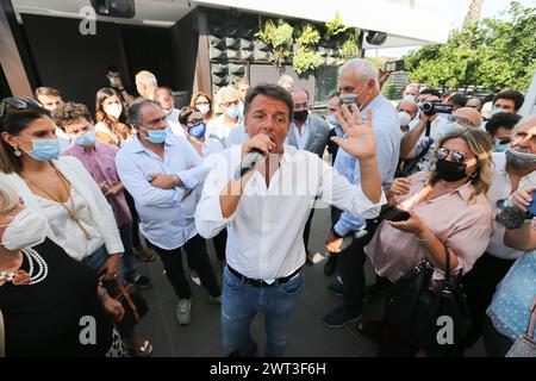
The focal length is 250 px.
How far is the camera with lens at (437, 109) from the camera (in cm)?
252.1
